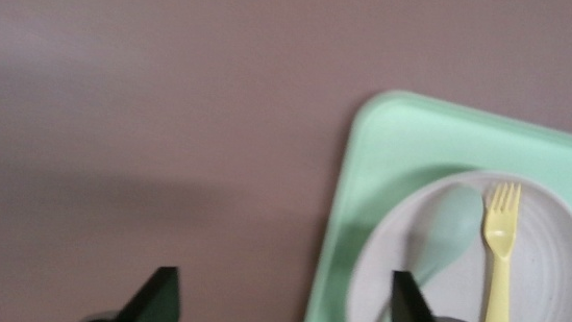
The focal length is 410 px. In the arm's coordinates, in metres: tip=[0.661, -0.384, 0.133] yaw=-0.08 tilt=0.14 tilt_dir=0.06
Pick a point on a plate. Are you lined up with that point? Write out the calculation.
Plate: pixel (553, 270)
Where the gripper would land: (270, 215)
Error right in the picture ≈ 0.223 m
Error up in the picture ≈ -0.052 m
Picture right, in the arm's axes = (cos(yaw), sin(yaw)) = (cos(-0.08), sin(-0.08)) = (0.997, -0.080)
Picture up, in the arm's axes = (-sin(yaw), cos(yaw)) = (0.080, 0.997)
Move = error right × picture right + error up × picture up = 0.223 × (0.997, -0.080) + (-0.052) × (0.080, 0.997) = (0.218, -0.070) m
Target = tip + move = (0.661, -0.384) + (0.218, -0.070) = (0.879, -0.454) m
Distance to move = √(0.218² + (-0.070)²) = 0.229 m
Lined up (within 0.02 m)? 0.229 ≥ 0.02, so no
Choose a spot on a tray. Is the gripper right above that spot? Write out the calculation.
Tray: pixel (409, 140)
Where the gripper would land: (270, 215)
Error right in the picture ≈ 0.105 m
Error up in the picture ≈ 0.055 m
Picture right, in the arm's axes = (cos(yaw), sin(yaw)) = (cos(-0.08), sin(-0.08)) = (0.997, -0.080)
Picture up, in the arm's axes = (-sin(yaw), cos(yaw)) = (0.080, 0.997)
Move = error right × picture right + error up × picture up = 0.105 × (0.997, -0.080) + 0.055 × (0.080, 0.997) = (0.109, 0.046) m
Target = tip + move = (0.661, -0.384) + (0.109, 0.046) = (0.770, -0.338) m
Distance to move = √(0.109² + 0.046²) = 0.118 m
Lined up (within 0.02 m)? 0.118 ≥ 0.02, so no
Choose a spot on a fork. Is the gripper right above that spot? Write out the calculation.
Fork: pixel (500, 222)
Where the gripper would land: (270, 215)
Error right in the picture ≈ 0.173 m
Error up in the picture ≈ -0.009 m
Picture right, in the arm's axes = (cos(yaw), sin(yaw)) = (cos(-0.08), sin(-0.08)) = (0.997, -0.080)
Picture up, in the arm's axes = (-sin(yaw), cos(yaw)) = (0.080, 0.997)
Move = error right × picture right + error up × picture up = 0.173 × (0.997, -0.080) + (-0.009) × (0.080, 0.997) = (0.172, -0.023) m
Target = tip + move = (0.661, -0.384) + (0.172, -0.023) = (0.833, -0.407) m
Distance to move = √(0.172² + (-0.023)²) = 0.174 m
Lined up (within 0.02 m)? 0.174 ≥ 0.02, so no
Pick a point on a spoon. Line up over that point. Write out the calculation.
Spoon: pixel (456, 215)
Where the gripper would land: (270, 215)
Error right in the picture ≈ 0.137 m
Error up in the picture ≈ -0.001 m
Picture right, in the arm's axes = (cos(yaw), sin(yaw)) = (cos(-0.08), sin(-0.08)) = (0.997, -0.080)
Picture up, in the arm's axes = (-sin(yaw), cos(yaw)) = (0.080, 0.997)
Move = error right × picture right + error up × picture up = 0.137 × (0.997, -0.080) + (-0.001) × (0.080, 0.997) = (0.137, -0.012) m
Target = tip + move = (0.661, -0.384) + (0.137, -0.012) = (0.798, -0.396) m
Distance to move = √(0.137² + (-0.012)²) = 0.138 m
Lined up to begin with (within 0.02 m)? 0.138 ≥ 0.02, so no
